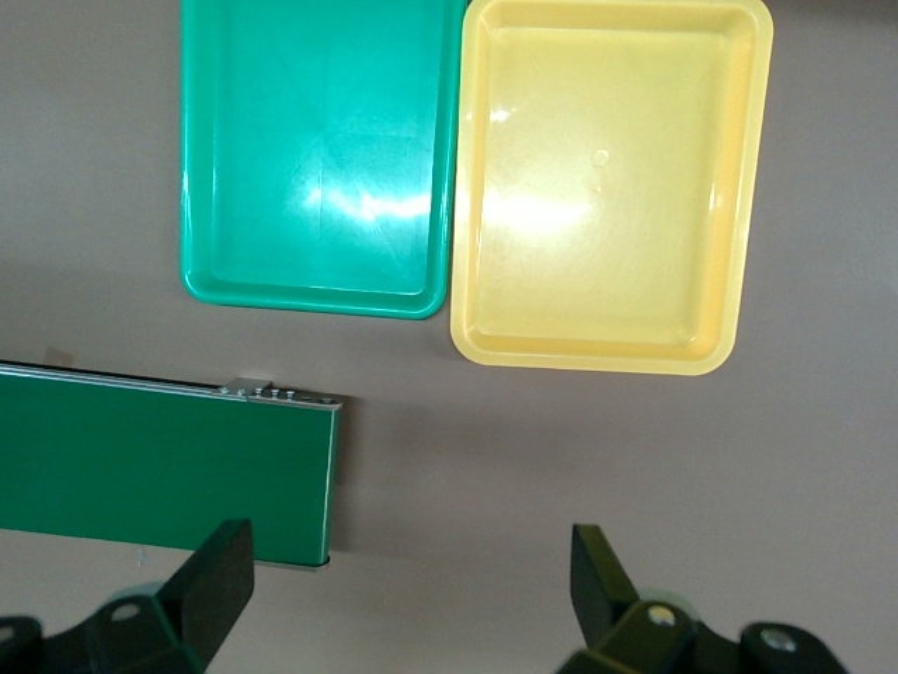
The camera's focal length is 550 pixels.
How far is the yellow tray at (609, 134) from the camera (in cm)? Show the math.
Actual span ≈ 26.4 cm
Edge pixels: (458, 174), (752, 189)
Span in pixels = √((752 − 458)² + (189 − 174)²) = 294 px
Depth = focal length × actual span / span in pixels = 550 × 26.4 / 294 = 49.4 cm
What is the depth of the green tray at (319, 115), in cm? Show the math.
Actual span ≈ 24.9 cm
Edge pixels: (183, 157), (454, 159)
Span in pixels = √((454 − 183)² + (159 − 157)²) = 271 px
Depth = focal length × actual span / span in pixels = 550 × 24.9 / 271 = 50.5 cm
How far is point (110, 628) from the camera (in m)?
0.100
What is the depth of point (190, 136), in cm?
49.3
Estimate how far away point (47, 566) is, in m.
0.586
